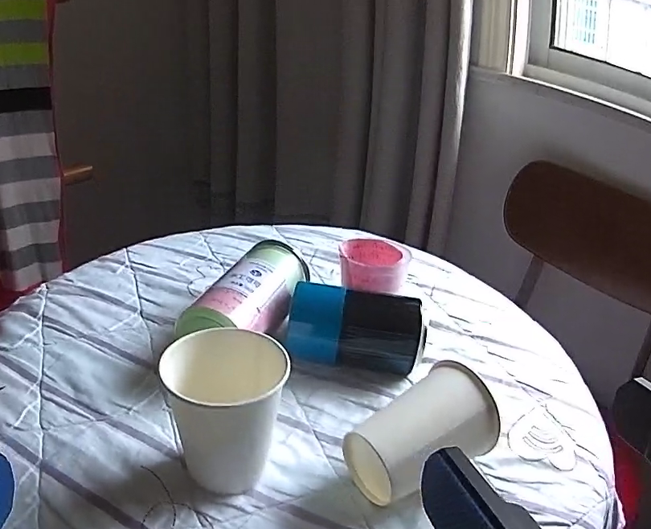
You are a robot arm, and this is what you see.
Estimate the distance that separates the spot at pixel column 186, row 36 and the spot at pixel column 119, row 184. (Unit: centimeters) 54.8
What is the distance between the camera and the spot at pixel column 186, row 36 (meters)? 1.477
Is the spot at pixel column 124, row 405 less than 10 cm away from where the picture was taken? No
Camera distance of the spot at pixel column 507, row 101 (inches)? 37.2
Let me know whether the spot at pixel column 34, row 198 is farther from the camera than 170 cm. No
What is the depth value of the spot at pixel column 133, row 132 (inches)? 57.6
